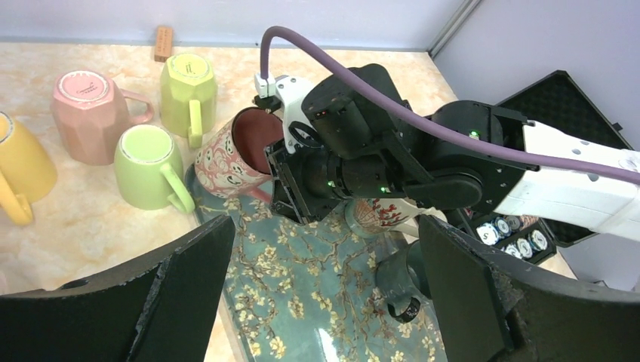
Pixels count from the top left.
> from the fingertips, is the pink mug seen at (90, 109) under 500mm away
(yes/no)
yes
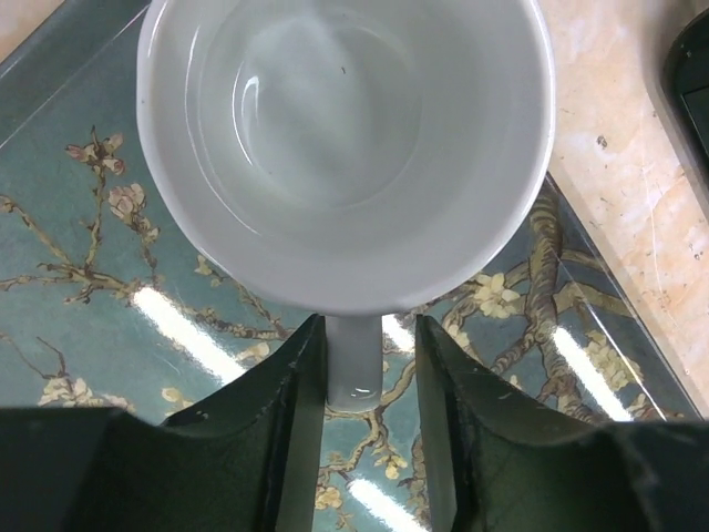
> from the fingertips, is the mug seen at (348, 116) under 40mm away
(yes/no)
no
